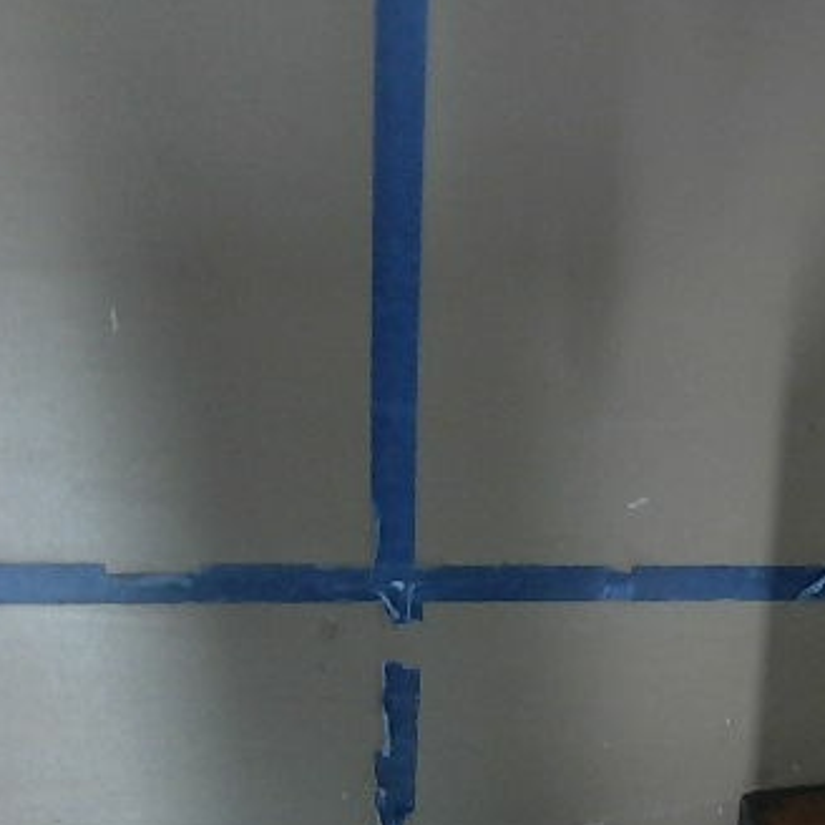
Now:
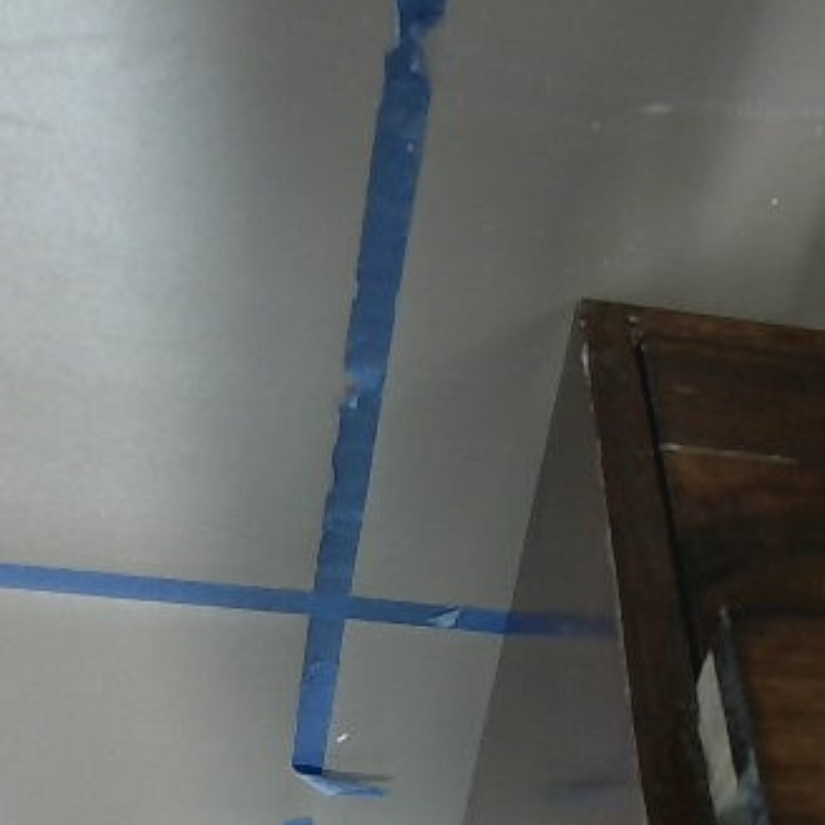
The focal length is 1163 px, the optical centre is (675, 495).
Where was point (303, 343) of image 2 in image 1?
out of view
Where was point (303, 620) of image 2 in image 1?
out of view
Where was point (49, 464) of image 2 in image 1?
out of view
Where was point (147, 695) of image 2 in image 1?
out of view
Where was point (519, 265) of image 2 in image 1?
out of view
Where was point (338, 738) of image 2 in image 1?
out of view
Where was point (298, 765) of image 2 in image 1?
out of view
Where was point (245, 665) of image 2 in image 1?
out of view
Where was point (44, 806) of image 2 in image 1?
out of view
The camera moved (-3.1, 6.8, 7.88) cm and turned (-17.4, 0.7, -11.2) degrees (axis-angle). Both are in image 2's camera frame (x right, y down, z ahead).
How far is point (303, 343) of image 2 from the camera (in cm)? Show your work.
Same point in image 1: out of view, so can't triangulate
Estimated depth ≈ 27.5 cm
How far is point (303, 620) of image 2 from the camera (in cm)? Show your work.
Same point in image 1: out of view, so can't triangulate
Estimated depth ≈ 33.9 cm
